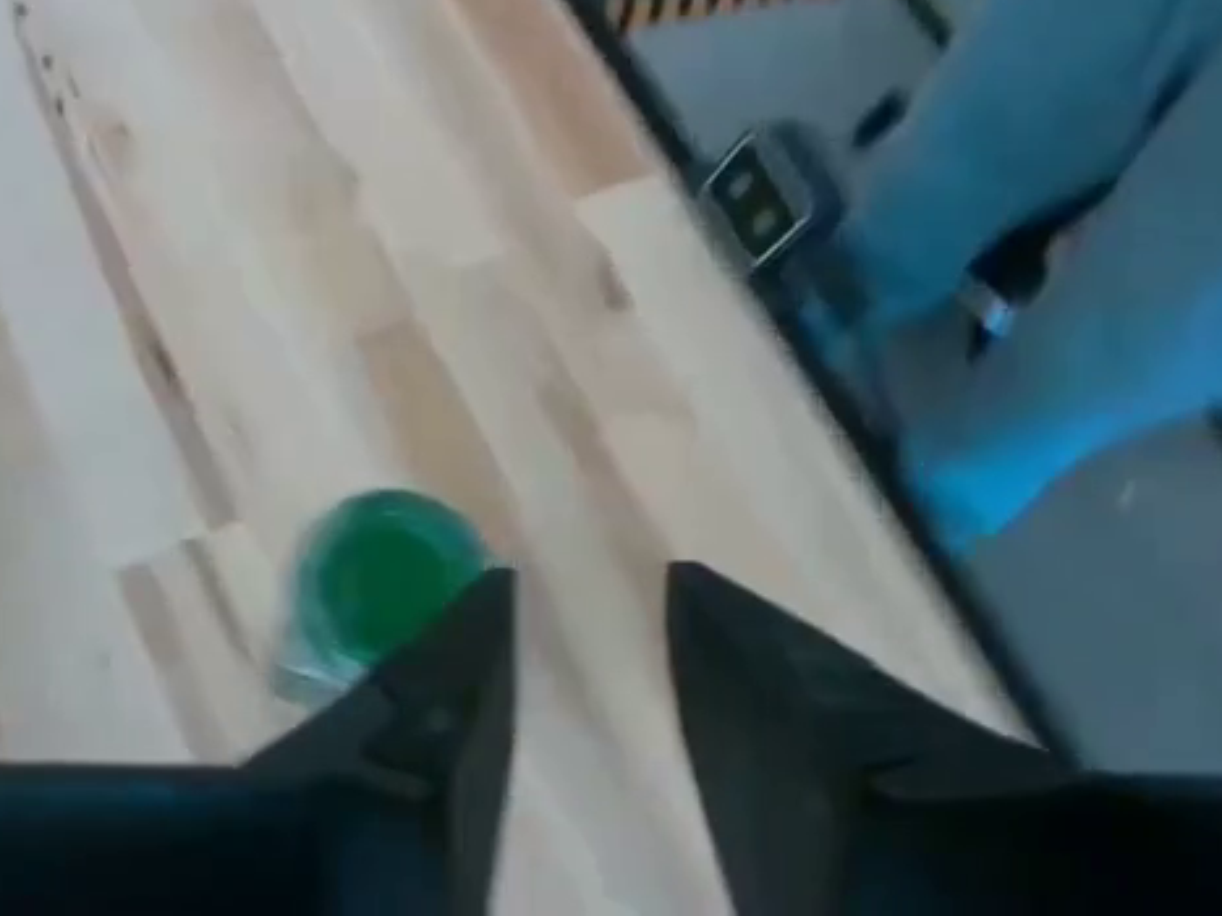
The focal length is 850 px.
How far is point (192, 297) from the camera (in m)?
0.30
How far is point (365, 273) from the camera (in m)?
0.33
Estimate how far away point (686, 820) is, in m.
0.29
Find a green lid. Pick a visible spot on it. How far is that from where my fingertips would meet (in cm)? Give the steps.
Where the fingertips would meet: pixel (590, 600), depth ~ 11.0 cm
Green lid: pixel (396, 553), depth ~ 18.7 cm
Ahead = object depth - fingertip depth = 18.7 - 11.0 = 7.7 cm
Right of the fingertips ~ -3.5 cm
Down from the fingertips ~ 0.3 cm
Straight-line distance = sqrt(ahead**2 + right**2 + down**2) = sqrt(7.7**2 + (-3.5)**2 + 0.3**2) = 8.5 cm
